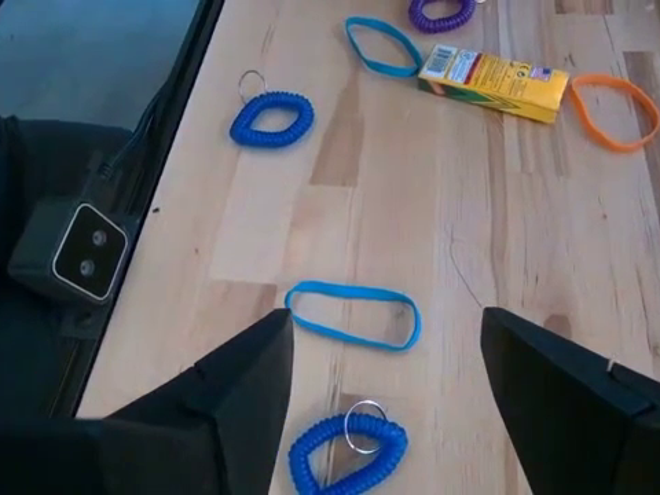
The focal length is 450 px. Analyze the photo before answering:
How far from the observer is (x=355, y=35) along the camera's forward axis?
34.8cm

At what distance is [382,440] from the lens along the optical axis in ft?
0.70

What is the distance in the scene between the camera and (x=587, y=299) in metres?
0.24

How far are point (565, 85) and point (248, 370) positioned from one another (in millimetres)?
300

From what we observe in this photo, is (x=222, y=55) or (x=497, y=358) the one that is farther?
(x=222, y=55)

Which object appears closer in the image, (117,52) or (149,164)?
(149,164)

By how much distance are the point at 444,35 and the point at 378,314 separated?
0.751ft

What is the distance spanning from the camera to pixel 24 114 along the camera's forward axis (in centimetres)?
152.0

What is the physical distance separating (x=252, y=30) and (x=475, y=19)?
17.7 centimetres

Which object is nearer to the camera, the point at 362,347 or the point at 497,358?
the point at 497,358

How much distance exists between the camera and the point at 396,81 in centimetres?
32.2

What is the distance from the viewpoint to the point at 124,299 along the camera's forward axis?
269 mm

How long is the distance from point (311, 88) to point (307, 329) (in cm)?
18.0

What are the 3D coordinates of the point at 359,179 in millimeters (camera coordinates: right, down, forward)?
(20, -44, 289)

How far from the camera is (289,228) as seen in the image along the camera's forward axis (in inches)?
10.94

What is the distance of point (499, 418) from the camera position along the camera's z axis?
0.22m

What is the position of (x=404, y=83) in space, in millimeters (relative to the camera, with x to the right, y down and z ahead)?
(55, -119, 321)

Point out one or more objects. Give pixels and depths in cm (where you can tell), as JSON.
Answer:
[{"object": "tabletop", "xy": [524, 248], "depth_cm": 25.4}, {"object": "blue band", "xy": [352, 315]}]
